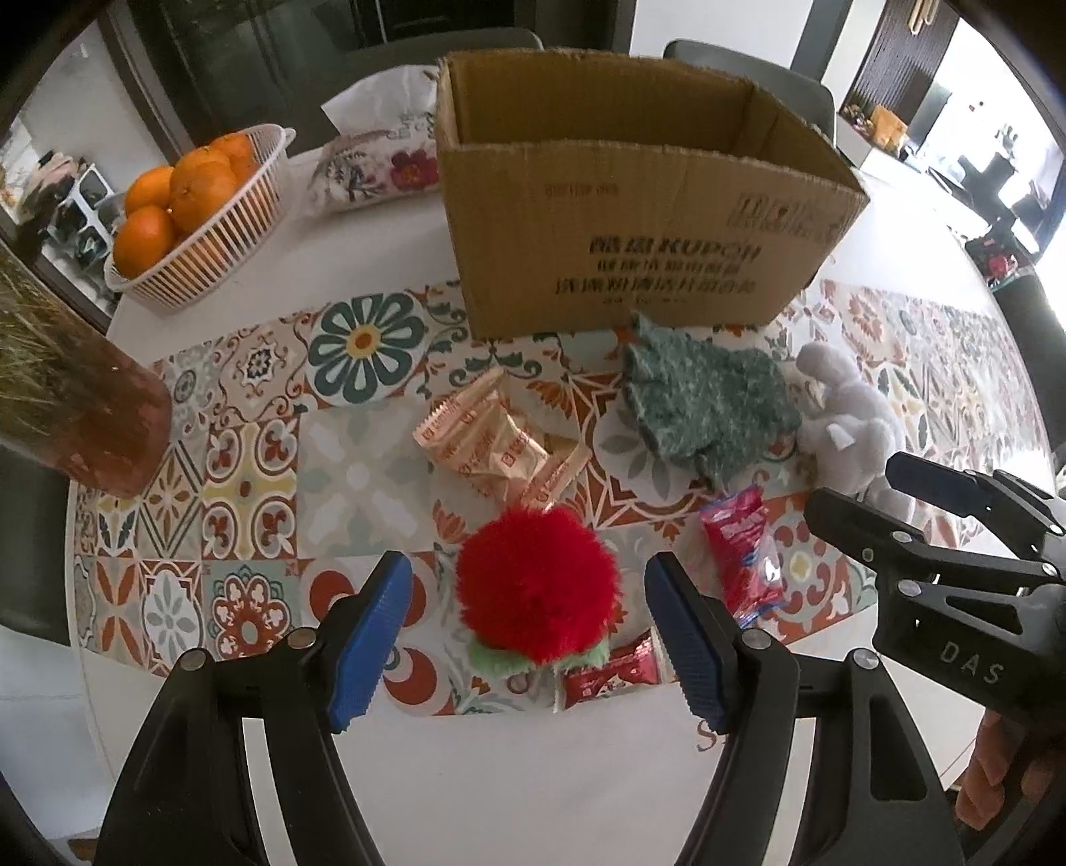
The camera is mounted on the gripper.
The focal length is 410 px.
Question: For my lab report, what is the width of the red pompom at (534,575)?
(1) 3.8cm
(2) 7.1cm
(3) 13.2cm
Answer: 2

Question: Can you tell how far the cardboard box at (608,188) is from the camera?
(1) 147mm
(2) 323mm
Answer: 1

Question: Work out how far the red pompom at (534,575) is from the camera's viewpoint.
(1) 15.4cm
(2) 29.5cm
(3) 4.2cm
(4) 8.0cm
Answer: 1

